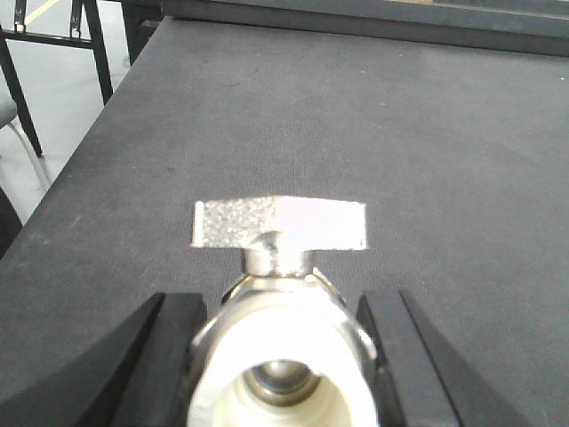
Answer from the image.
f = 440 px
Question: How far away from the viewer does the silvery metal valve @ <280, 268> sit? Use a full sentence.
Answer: The distance from the camera to the silvery metal valve @ <280, 268> comes out to 10.4 centimetres.

